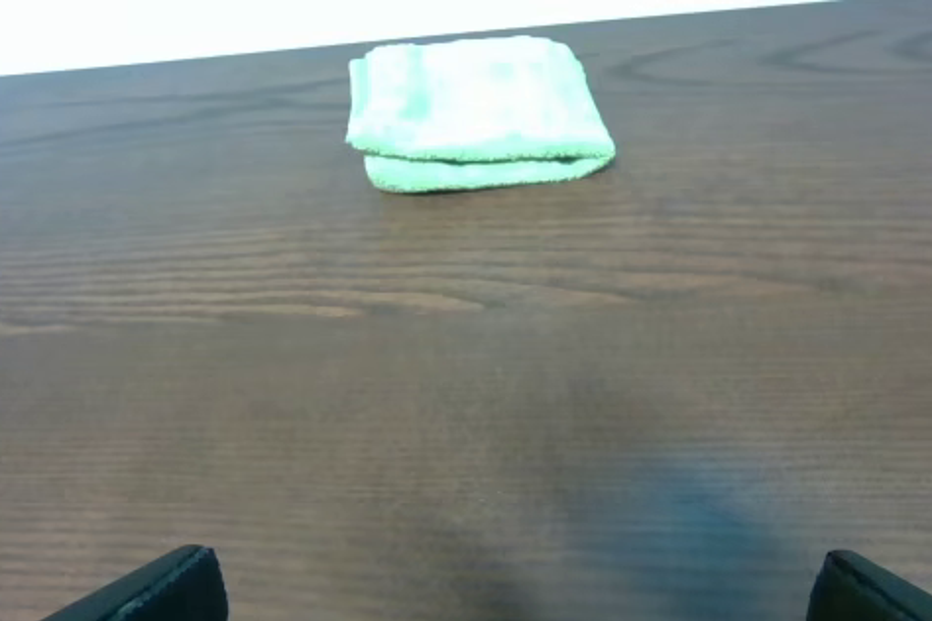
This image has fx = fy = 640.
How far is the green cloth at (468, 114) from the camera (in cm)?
38.2
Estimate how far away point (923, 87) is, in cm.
41.8
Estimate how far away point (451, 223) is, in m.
0.366
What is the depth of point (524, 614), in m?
0.213
